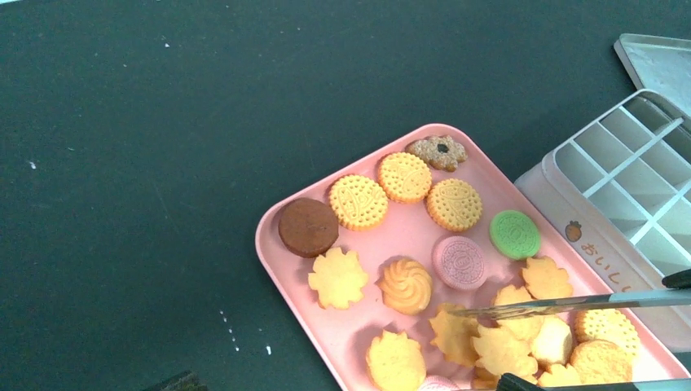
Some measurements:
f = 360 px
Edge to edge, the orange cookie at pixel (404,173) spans 2 inches.
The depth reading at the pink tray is 10 inches.
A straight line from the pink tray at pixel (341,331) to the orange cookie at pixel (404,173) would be 5 inches long.
